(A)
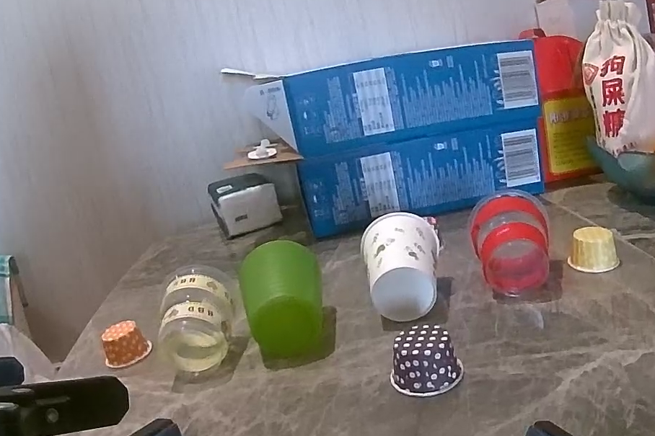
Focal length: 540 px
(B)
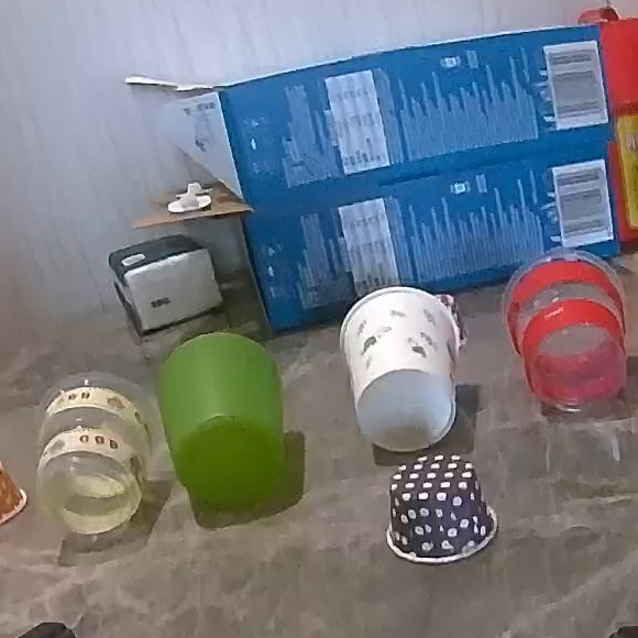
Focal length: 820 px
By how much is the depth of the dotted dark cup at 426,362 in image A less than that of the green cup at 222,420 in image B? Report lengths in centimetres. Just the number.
6.3
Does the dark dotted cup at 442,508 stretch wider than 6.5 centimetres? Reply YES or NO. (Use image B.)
NO
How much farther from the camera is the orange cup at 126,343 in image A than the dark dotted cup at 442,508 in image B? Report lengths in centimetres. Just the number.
11.7
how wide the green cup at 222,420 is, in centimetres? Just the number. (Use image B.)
6.1
